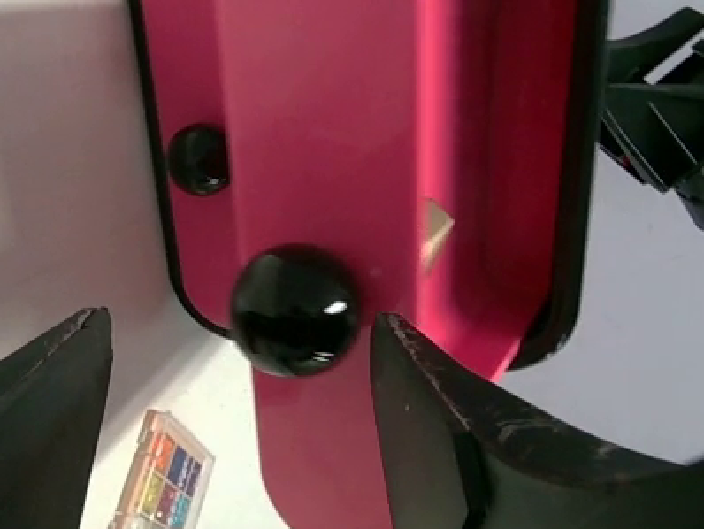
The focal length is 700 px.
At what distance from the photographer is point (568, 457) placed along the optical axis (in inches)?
2.95

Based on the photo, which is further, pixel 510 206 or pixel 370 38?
pixel 510 206

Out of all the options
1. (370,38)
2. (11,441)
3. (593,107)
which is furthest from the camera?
(593,107)

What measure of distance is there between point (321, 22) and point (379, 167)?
3.2 centimetres

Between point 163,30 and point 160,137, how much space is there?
0.154 feet

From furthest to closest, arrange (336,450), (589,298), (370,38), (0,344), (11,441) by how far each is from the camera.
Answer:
(589,298)
(0,344)
(336,450)
(370,38)
(11,441)

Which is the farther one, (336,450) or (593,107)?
(593,107)

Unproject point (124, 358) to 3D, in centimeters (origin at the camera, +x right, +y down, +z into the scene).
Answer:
(-10.0, 4.1, 29.8)

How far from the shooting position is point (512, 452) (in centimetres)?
7.7

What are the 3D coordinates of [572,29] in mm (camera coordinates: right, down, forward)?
(77, -84, 255)

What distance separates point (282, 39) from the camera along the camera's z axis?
146 mm

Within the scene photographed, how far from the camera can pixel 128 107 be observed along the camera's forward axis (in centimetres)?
28.5

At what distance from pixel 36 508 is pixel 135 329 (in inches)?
8.42

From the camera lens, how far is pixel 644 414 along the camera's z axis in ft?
2.690

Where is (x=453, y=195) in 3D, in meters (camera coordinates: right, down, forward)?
(0.040, -0.028, 0.286)

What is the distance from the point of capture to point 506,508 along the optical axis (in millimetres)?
67

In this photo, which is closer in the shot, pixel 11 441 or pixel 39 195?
pixel 11 441

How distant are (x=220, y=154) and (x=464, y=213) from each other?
104 millimetres

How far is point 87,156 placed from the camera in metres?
0.259

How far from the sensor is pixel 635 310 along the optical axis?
78.2 cm

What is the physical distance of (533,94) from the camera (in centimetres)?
27.7

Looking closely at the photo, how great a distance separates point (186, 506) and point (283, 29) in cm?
28.8

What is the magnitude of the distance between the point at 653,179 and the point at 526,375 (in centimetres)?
44.0
